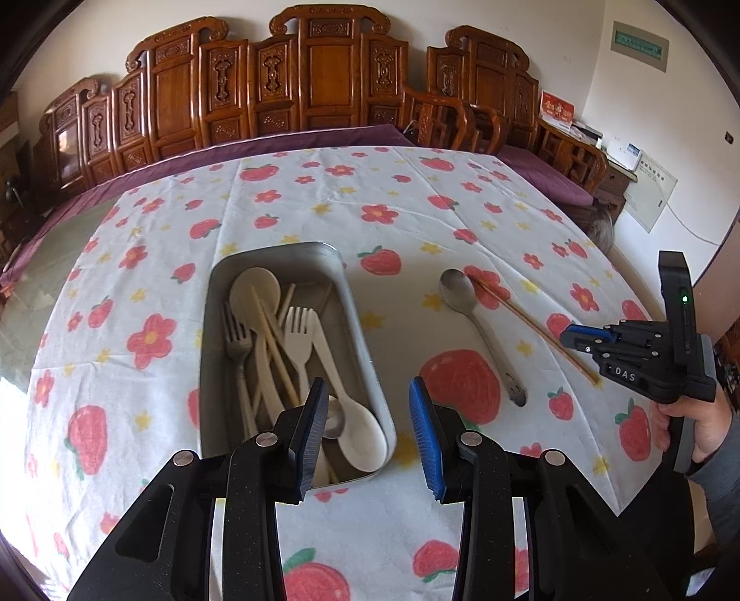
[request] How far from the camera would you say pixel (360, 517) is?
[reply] 0.166 meters
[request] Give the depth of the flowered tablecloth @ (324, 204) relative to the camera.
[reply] 0.406 meters
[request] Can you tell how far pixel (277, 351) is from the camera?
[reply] 0.229 meters
